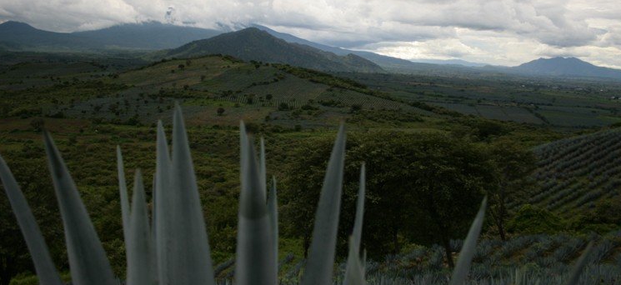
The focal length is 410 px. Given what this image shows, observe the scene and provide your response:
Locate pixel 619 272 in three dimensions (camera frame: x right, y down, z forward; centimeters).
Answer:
(360, 151, 473)

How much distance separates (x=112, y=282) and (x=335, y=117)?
7680cm

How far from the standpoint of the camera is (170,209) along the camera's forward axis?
1286mm

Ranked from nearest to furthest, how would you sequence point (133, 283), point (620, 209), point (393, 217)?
1. point (133, 283)
2. point (393, 217)
3. point (620, 209)

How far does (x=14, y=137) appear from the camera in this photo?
179 ft

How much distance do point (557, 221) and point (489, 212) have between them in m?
2.95

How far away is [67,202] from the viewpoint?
46.0 inches

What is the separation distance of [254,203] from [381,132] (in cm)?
1559

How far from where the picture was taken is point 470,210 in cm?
1327

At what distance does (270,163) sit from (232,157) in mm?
8533

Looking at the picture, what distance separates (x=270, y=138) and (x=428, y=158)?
143 ft

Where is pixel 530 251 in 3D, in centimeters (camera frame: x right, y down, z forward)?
(633, 313, 1171)

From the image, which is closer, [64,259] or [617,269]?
[617,269]

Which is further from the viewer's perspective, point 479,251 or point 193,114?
point 193,114

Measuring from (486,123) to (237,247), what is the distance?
238 feet

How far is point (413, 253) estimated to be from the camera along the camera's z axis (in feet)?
46.7

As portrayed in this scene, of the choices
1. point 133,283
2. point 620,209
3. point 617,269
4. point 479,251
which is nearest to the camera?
point 133,283

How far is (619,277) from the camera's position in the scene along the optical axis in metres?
3.94

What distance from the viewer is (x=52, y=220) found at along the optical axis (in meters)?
13.3

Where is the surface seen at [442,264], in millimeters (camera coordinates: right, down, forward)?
(4000, 3708, 12400)

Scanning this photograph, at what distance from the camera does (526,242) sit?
13.7 meters

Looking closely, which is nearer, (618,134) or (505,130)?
(618,134)

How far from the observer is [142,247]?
1.40 meters
